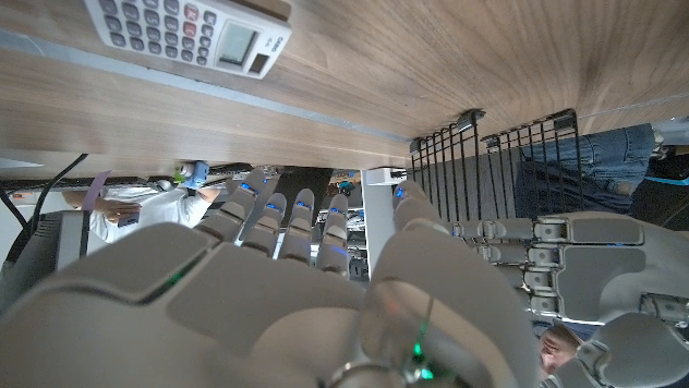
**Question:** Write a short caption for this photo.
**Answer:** Robot hands near a wooden surface

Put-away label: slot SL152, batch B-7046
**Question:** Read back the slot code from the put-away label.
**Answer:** SL152

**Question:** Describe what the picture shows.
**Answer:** Grey robotic hands reach towards a wood-grain surface with a calculator on it and a black wire rack at its edge, while people and clutter are visible in the background.

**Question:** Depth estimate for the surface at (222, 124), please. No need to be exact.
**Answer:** It's roughly 28 cm from the lens.

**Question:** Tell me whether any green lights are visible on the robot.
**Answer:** Yes, small green lights are glowing on the robot hand.

